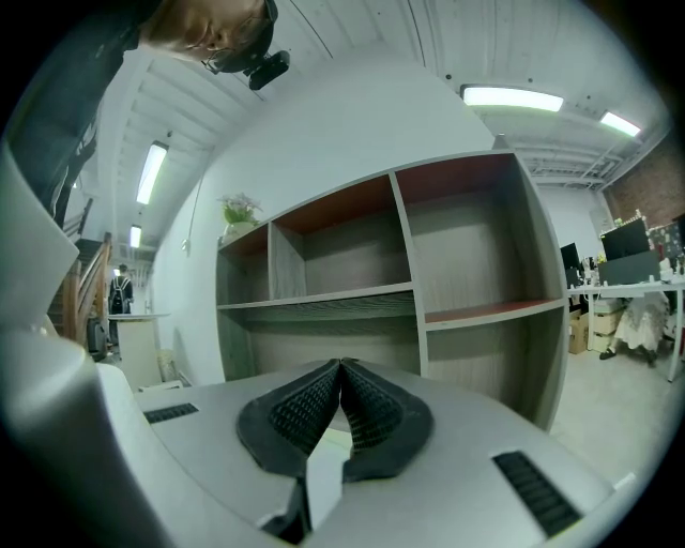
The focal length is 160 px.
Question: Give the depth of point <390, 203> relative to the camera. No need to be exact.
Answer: About 36 cm

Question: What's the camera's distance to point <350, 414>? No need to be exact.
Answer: About 9 cm

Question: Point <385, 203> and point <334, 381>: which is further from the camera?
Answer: Point <385, 203>

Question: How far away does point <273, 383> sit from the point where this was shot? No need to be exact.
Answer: About 7 cm

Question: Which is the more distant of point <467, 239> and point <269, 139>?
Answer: Point <269, 139>

